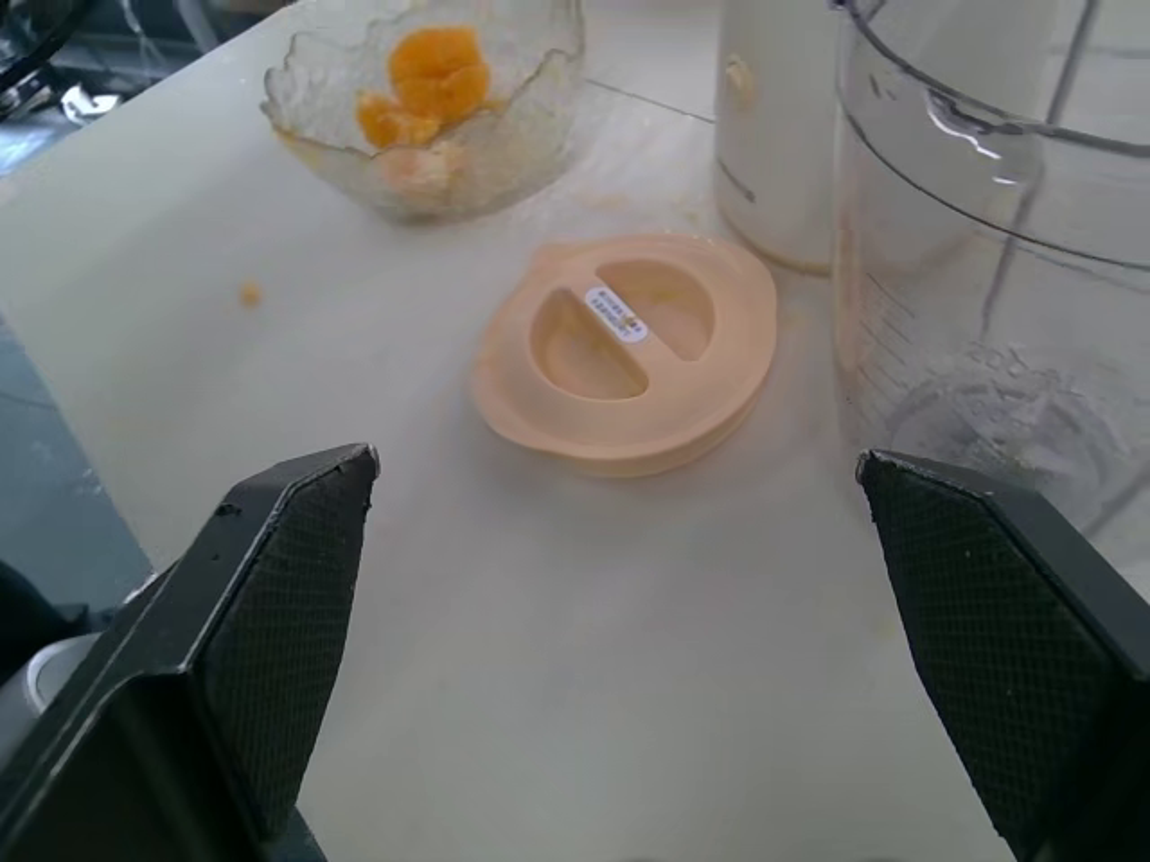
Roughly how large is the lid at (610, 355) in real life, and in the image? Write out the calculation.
Actual size ≈ 12.2 cm
Edge pixels: (478, 355), (771, 355)
Size in pixels = 771 - 478 = 293 px
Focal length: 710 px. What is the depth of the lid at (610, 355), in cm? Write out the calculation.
Distance = focal length * actual size / size in pixels = 710 * 12.2 / 293 = 29.6 cm
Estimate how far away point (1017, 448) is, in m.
0.161
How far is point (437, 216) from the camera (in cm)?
40.3
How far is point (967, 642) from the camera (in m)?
0.074
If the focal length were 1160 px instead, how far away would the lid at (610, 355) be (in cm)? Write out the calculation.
Distance = focal length * actual size / size in pixels = 1160 * 12.2 / 293 = 48.3 cm
